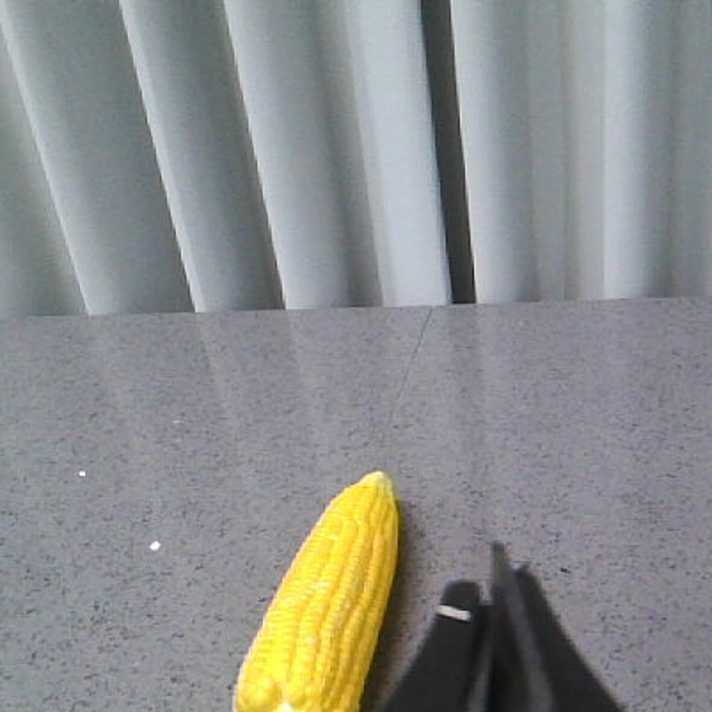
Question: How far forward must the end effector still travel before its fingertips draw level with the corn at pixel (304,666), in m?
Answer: Something like 0.186 m.

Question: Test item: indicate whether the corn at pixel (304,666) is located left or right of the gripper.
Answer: From what I can see, left.

